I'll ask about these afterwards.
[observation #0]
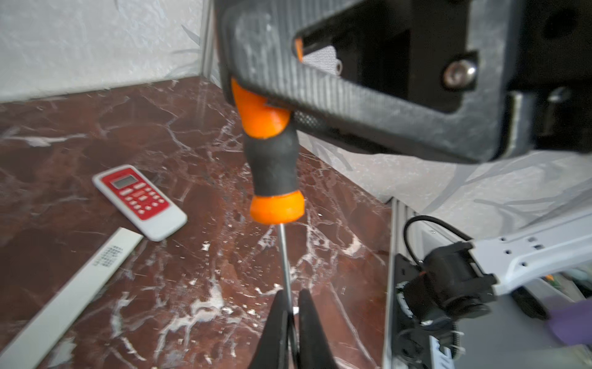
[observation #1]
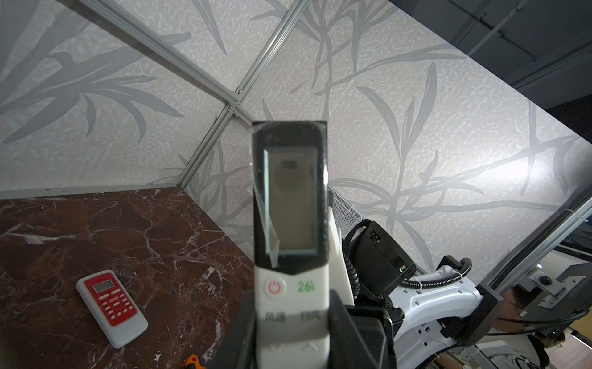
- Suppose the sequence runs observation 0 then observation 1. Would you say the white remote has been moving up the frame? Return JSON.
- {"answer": "no"}
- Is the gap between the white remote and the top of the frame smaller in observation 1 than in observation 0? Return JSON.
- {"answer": "no"}
